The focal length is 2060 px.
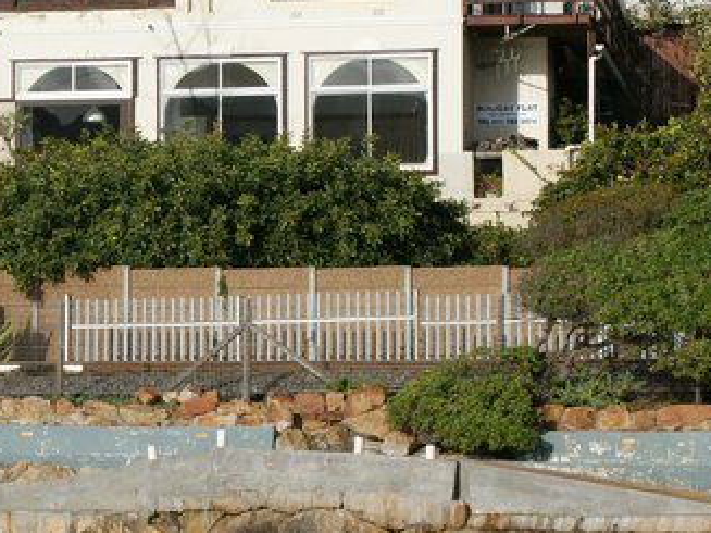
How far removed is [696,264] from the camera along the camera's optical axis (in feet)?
81.1

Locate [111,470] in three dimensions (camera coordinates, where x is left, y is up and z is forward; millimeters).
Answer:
(2469, -2073, 20769)

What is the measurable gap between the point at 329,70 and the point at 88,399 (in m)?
12.8

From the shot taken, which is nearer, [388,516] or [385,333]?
[388,516]

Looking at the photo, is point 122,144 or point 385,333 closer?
point 385,333

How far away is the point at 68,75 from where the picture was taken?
37.4m

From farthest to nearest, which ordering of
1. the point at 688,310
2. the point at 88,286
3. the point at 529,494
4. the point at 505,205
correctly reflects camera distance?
the point at 505,205
the point at 88,286
the point at 688,310
the point at 529,494

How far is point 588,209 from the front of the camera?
31.6m

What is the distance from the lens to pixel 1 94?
37.3 metres

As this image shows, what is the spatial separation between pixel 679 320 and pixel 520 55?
48.8 feet

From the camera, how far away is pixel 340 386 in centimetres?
2558

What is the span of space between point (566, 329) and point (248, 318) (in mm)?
3951

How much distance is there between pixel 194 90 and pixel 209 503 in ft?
58.6

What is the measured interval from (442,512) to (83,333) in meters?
8.88

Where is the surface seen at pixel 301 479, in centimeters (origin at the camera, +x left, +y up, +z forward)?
(53, -209, 2016)

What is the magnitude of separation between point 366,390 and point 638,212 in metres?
7.73

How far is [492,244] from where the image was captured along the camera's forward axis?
107ft

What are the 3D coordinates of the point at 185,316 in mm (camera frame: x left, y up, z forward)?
(2266, -669, 27399)

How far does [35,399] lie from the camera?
2521cm

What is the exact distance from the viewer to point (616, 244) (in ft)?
87.8

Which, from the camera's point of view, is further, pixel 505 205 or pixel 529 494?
pixel 505 205

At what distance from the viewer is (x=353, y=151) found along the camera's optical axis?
1389 inches

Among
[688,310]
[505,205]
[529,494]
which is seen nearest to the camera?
[529,494]
